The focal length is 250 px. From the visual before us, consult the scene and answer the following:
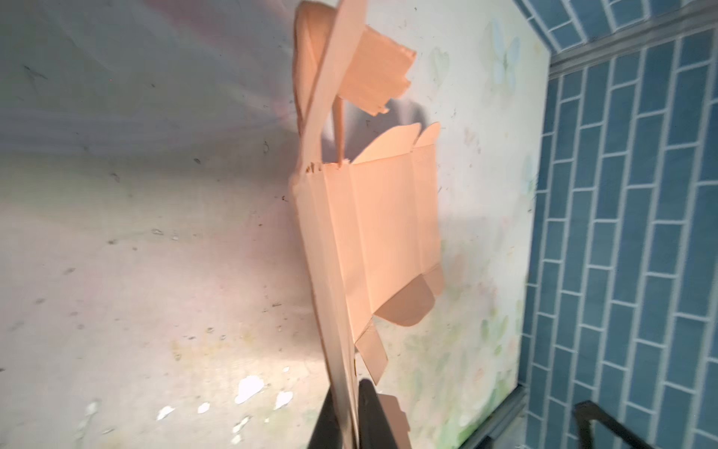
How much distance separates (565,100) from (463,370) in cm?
61.5

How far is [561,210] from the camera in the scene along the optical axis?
1.956ft

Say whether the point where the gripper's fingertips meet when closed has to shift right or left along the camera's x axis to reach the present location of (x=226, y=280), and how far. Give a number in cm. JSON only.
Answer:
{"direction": "left", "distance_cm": 8.9}

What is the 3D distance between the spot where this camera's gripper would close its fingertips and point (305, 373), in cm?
15.7

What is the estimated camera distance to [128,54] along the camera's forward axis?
139mm

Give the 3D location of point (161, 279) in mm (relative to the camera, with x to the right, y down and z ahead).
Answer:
(-119, 20, 159)

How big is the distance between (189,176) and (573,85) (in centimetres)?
79.3

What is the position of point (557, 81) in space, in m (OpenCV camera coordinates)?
(0.490, -0.359, 0.592)

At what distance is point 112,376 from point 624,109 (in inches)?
33.58

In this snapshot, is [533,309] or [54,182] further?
[533,309]

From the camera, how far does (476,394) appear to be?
48.4 cm

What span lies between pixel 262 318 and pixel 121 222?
0.355ft

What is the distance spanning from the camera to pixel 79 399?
142 mm

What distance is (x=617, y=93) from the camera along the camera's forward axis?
51.8cm

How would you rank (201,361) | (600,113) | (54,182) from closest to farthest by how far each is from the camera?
(54,182) < (201,361) < (600,113)

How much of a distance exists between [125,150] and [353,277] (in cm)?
17.9

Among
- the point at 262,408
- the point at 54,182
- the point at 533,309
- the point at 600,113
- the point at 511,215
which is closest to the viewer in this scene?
the point at 54,182

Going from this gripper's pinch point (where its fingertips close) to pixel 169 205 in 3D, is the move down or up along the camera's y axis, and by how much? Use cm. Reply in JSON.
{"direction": "up", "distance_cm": 7.4}

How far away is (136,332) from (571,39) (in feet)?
2.705

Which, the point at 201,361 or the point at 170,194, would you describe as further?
the point at 201,361

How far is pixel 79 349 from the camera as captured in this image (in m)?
0.140

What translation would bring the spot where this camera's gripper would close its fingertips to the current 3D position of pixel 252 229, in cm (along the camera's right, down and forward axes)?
(-7.3, -6.2, 9.6)

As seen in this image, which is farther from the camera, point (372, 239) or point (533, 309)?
point (533, 309)

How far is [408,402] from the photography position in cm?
34.3

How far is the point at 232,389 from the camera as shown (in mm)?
194

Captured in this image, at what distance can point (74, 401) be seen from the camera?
0.141 m

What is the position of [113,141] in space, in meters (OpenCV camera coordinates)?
(-0.130, -0.054, 0.139)
